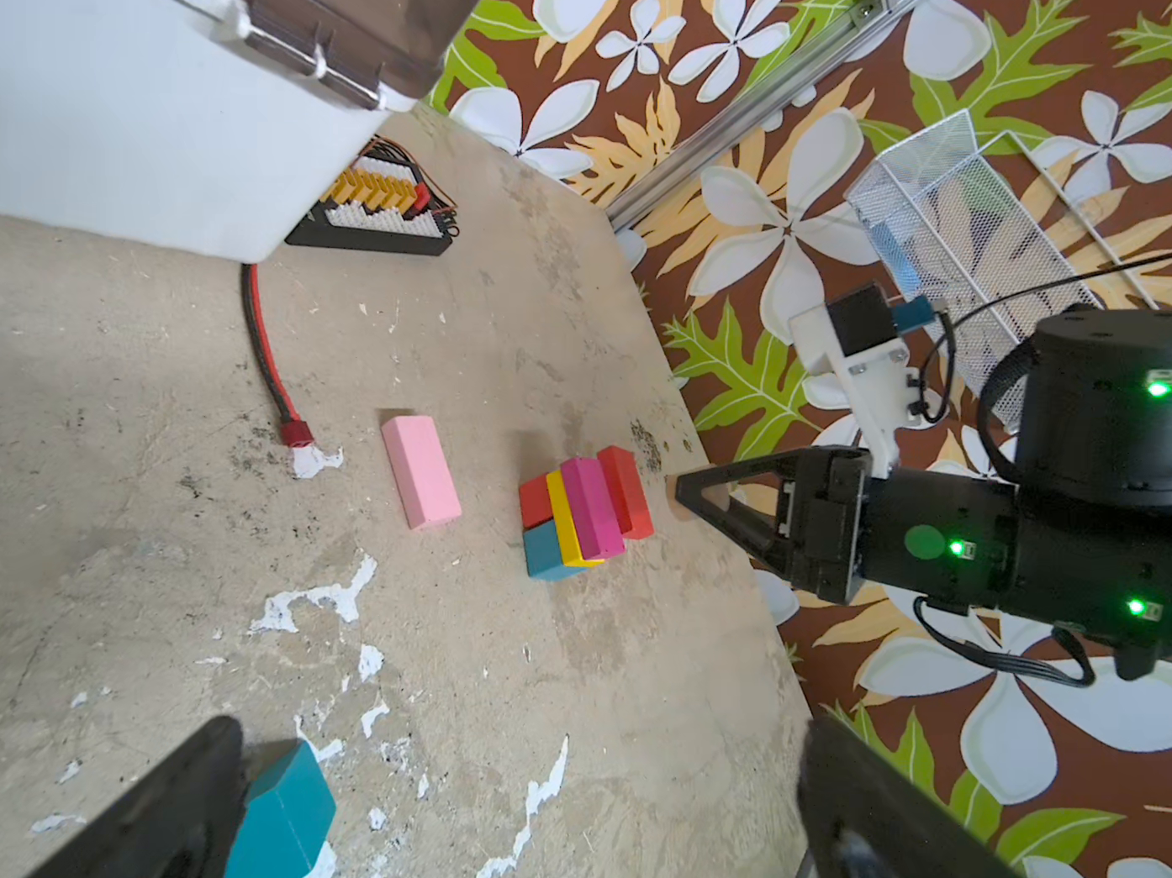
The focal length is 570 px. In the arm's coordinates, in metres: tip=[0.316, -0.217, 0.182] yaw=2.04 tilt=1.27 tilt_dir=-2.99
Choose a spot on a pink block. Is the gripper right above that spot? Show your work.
Pink block: pixel (422, 474)
Spot straight below the gripper: (145, 840)
Offset right in the image: about 0.077 m
Offset up in the image: about 0.165 m
Image right, in the arm's axes = (cos(yaw), sin(yaw)) = (cos(2.04), sin(2.04)) = (-0.452, 0.892)
Image up, in the arm's axes = (-sin(yaw), cos(yaw)) = (-0.892, -0.452)
Move = offset right * image right + offset up * image up = 0.077 * (-0.452, 0.892) + 0.165 * (-0.892, -0.452) = (-0.182, -0.006) m
Goal = tip + move = (0.316, -0.217) + (-0.182, -0.006) = (0.134, -0.223) m
Distance to move = sqrt((-0.182)^2 + (-0.006)^2) = 0.182 m
Lined up (within 0.02 m)? 0.182 >= 0.02, so no
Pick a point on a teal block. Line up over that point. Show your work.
Teal block: pixel (287, 817)
Spot straight below the gripper: (145, 840)
Offset right in the image: about 0.034 m
Offset up in the image: about 0.007 m
Image right, in the arm's axes = (cos(yaw), sin(yaw)) = (cos(2.04), sin(2.04)) = (-0.452, 0.892)
Image up, in the arm's axes = (-sin(yaw), cos(yaw)) = (-0.892, -0.452)
Move = offset right * image right + offset up * image up = 0.034 * (-0.452, 0.892) + 0.007 * (-0.892, -0.452) = (-0.022, 0.027) m
Goal = tip + move = (0.316, -0.217) + (-0.022, 0.027) = (0.294, -0.190) m
Distance to move = sqrt((-0.022)^2 + 0.027^2) = 0.035 m
Already lined up (within 0.02 m)? 0.035 >= 0.02, so no
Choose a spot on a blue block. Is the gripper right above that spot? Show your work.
Blue block: pixel (546, 565)
Spot straight below the gripper: (145, 840)
Offset right in the image: about 0.182 m
Offset up in the image: about 0.149 m
Image right, in the arm's axes = (cos(yaw), sin(yaw)) = (cos(2.04), sin(2.04)) = (-0.452, 0.892)
Image up, in the arm's axes = (-sin(yaw), cos(yaw)) = (-0.892, -0.452)
Move = offset right * image right + offset up * image up = 0.182 * (-0.452, 0.892) + 0.149 * (-0.892, -0.452) = (-0.215, 0.095) m
Goal = tip + move = (0.316, -0.217) + (-0.215, 0.095) = (0.101, -0.122) m
Distance to move = sqrt((-0.215)^2 + 0.095^2) = 0.235 m
Lined up (within 0.02 m)? 0.235 >= 0.02, so no
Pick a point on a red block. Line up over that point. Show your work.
Red block: pixel (619, 464)
Spot straight below the gripper: (145, 840)
Offset right in the image: about 0.212 m
Offset up in the image: about 0.217 m
Image right, in the arm's axes = (cos(yaw), sin(yaw)) = (cos(2.04), sin(2.04)) = (-0.452, 0.892)
Image up, in the arm's axes = (-sin(yaw), cos(yaw)) = (-0.892, -0.452)
Move = offset right * image right + offset up * image up = 0.212 * (-0.452, 0.892) + 0.217 * (-0.892, -0.452) = (-0.289, 0.091) m
Goal = tip + move = (0.316, -0.217) + (-0.289, 0.091) = (0.027, -0.126) m
Distance to move = sqrt((-0.289)^2 + 0.091^2) = 0.303 m
Already lined up (within 0.02 m)? 0.303 >= 0.02, so no
